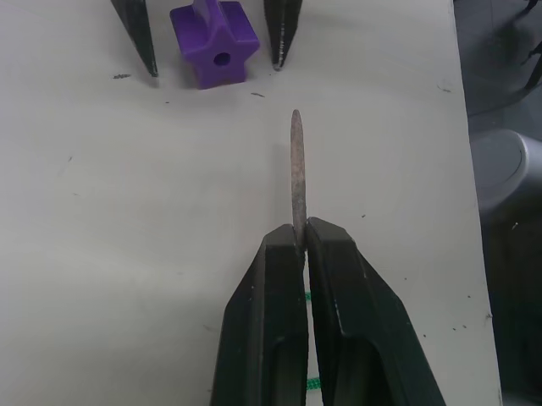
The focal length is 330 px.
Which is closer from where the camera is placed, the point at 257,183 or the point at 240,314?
the point at 240,314

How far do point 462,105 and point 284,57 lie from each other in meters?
0.094

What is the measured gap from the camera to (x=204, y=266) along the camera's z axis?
115 mm

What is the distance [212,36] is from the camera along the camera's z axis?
12.8 centimetres

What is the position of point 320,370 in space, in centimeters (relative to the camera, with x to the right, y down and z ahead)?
(1.1, 3.7, 7.2)

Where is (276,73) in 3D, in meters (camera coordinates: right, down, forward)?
(0.002, -0.062, 0.159)

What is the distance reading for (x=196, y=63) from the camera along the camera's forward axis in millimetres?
135

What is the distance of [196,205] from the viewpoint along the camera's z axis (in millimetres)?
124

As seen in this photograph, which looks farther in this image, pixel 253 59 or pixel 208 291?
pixel 253 59

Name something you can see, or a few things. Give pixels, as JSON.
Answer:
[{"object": "lace", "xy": [296, 173]}]

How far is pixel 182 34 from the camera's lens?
0.132 m

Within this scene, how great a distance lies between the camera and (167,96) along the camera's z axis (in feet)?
0.478

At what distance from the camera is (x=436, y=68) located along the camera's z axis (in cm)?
17.7

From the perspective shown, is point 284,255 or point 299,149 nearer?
point 284,255

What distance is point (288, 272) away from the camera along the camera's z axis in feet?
0.228

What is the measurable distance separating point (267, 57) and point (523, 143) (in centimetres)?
29.5

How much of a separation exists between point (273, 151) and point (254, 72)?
45 mm

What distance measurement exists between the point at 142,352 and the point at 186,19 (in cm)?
12.6
